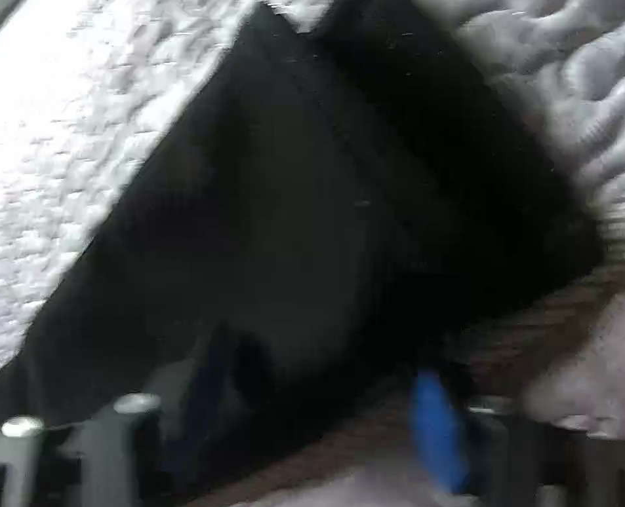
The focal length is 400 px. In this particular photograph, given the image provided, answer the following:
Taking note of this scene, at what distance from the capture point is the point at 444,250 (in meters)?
0.103

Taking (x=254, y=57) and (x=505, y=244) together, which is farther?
(x=254, y=57)

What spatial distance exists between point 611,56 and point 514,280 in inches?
2.69

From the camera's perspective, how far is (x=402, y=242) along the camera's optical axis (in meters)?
0.109

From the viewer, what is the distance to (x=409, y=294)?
10.9 cm

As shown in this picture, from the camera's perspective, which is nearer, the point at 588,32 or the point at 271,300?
the point at 588,32

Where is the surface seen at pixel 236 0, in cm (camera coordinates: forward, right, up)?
(15.5, -3.5, 11.4)

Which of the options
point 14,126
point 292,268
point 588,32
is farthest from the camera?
point 14,126

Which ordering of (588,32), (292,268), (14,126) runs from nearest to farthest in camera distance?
(588,32) → (292,268) → (14,126)

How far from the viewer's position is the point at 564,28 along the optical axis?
85 mm

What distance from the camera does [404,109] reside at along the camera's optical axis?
11.1 centimetres

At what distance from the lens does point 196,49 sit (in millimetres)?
166

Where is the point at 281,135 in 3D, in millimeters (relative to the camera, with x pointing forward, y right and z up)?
(132, -11, 40)

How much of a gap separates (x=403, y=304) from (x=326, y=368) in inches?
1.30

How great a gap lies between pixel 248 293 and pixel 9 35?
94.5 centimetres

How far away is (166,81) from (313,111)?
0.098 metres

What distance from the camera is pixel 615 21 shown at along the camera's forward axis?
7.8 cm

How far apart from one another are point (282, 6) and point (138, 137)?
0.096 metres

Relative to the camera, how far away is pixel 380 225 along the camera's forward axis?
0.369ft

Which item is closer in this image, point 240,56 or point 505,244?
point 505,244

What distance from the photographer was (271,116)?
0.134 metres

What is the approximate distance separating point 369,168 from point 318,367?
6.3 centimetres

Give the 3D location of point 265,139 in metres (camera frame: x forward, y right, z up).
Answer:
(0.137, -0.017, 0.040)
